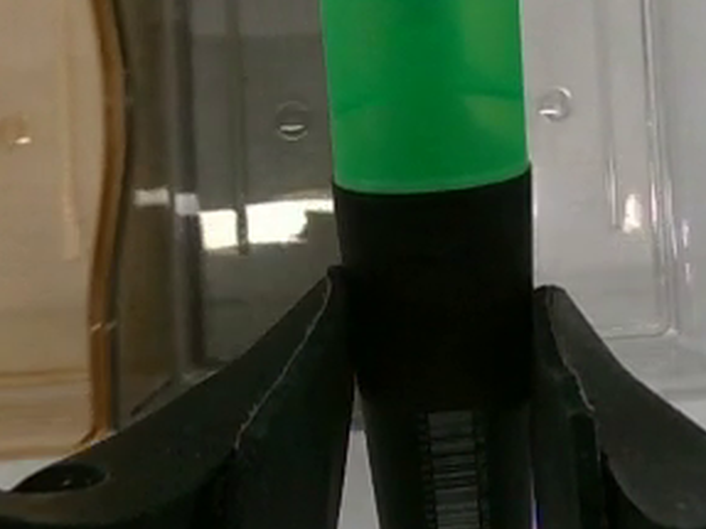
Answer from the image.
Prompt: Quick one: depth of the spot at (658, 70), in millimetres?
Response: 286 mm

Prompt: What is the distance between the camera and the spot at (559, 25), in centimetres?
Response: 28.6 cm

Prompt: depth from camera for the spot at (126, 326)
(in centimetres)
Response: 23.4 cm

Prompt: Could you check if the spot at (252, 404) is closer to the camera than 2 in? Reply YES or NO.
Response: NO

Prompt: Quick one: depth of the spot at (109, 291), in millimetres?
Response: 229 mm

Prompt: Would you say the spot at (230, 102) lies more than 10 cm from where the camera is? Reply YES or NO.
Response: YES

